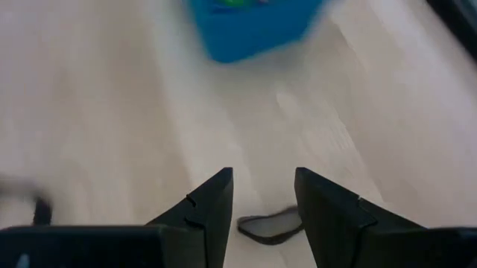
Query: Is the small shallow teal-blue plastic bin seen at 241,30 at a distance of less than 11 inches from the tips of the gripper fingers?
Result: yes
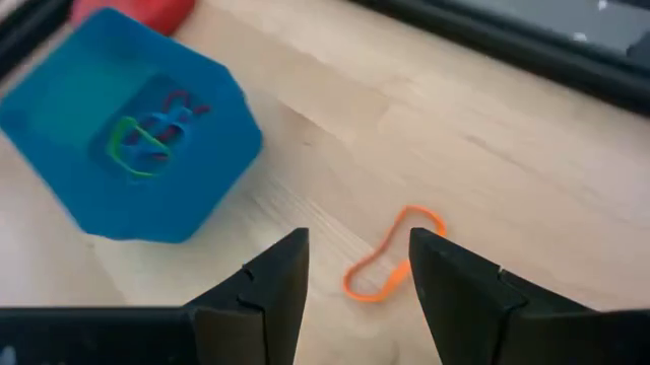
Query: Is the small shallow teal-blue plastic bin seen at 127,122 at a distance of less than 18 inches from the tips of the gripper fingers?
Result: yes
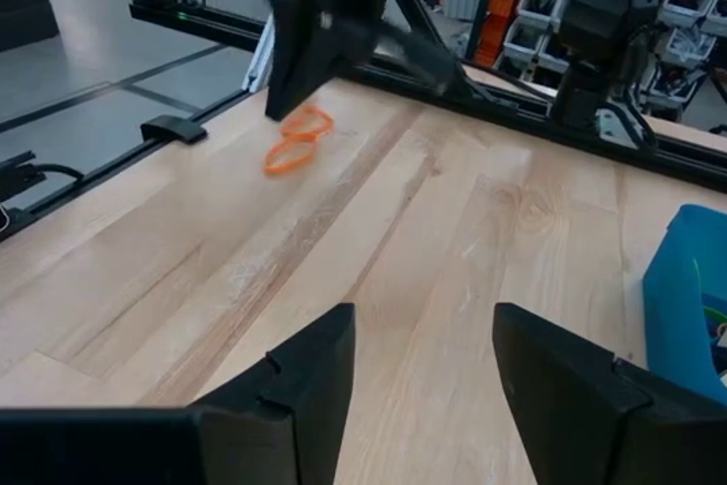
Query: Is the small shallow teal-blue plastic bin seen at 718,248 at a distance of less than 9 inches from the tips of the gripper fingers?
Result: no
